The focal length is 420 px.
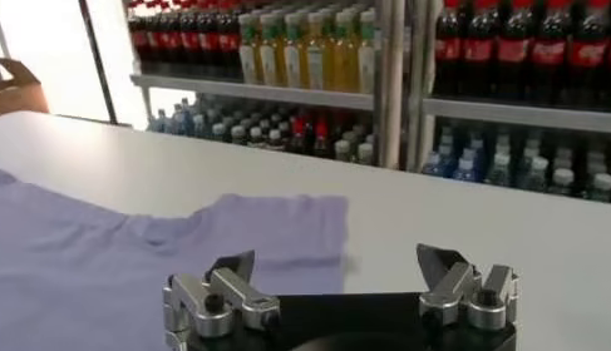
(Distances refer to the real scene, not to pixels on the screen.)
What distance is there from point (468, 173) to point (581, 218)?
615mm

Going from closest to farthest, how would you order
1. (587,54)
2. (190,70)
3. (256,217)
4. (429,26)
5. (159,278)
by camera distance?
(159,278) < (256,217) < (587,54) < (429,26) < (190,70)

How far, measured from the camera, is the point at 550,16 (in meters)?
0.812

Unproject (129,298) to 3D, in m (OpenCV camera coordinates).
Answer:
(-0.146, 0.103, 0.356)

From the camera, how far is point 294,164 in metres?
0.558

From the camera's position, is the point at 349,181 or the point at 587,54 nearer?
the point at 349,181

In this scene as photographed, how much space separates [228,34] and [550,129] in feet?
2.992

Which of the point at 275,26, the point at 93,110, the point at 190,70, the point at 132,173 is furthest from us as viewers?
the point at 93,110

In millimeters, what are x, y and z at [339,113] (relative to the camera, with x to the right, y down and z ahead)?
(105, -190, 1265)

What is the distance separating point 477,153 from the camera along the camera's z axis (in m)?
1.051

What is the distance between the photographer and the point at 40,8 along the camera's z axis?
2443 millimetres

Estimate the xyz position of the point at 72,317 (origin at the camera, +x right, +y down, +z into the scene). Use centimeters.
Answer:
(-18.6, 11.4, 34.3)

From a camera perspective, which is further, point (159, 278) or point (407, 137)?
point (407, 137)

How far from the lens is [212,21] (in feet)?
3.917

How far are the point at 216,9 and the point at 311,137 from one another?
464mm

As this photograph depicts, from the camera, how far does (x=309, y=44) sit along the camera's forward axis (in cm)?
108.9

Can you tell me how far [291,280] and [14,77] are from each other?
10.264 feet

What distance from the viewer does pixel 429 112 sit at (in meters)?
0.980

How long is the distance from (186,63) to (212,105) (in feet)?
0.683

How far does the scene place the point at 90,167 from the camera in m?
0.601

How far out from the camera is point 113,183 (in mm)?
551

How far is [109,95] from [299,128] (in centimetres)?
66.5
